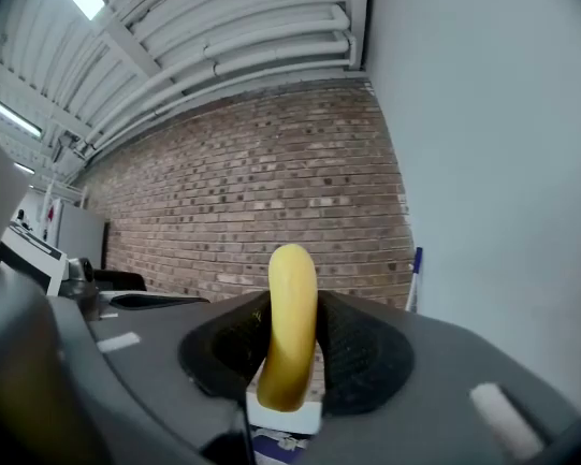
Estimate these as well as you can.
Give me the range from the camera to the spot at x=345, y=252. 735 mm
Compared with the spot at x=207, y=199, is the spot at x=400, y=126 closer to the camera? Answer yes or no. Yes
Camera-wise, the spot at x=192, y=145 or the spot at x=211, y=284, which is closer? The spot at x=211, y=284
